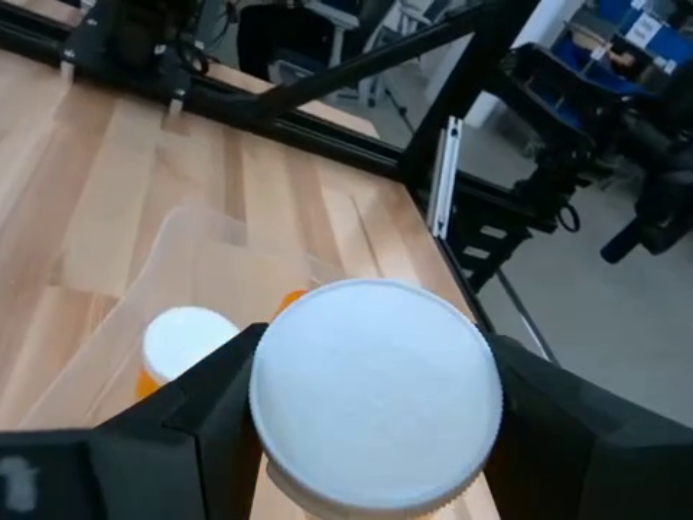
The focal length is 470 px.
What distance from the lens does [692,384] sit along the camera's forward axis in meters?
2.358

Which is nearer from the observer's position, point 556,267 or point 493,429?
point 493,429

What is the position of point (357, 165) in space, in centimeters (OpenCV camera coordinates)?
(1.4, -12.6, 62.7)

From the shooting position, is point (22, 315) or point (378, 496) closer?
point (378, 496)

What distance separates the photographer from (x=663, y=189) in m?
0.570

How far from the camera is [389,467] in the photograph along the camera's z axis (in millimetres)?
79

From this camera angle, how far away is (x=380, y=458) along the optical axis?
8.0cm

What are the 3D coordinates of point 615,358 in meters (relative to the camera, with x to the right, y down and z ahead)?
(1.245, 0.459, 2.203)

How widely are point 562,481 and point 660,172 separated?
2.130ft

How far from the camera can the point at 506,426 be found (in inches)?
3.22

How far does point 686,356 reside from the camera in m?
2.606

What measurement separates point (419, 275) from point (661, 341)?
2.714m

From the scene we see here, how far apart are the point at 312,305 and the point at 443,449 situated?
0.120 feet

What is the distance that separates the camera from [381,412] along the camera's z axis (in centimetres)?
8.4

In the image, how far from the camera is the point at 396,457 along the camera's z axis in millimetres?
80

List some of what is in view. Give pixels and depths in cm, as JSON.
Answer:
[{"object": "white cap", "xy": [378, 393], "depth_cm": 8.6}]

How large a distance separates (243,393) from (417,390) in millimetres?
32

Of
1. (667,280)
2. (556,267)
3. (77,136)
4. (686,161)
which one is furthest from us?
(667,280)
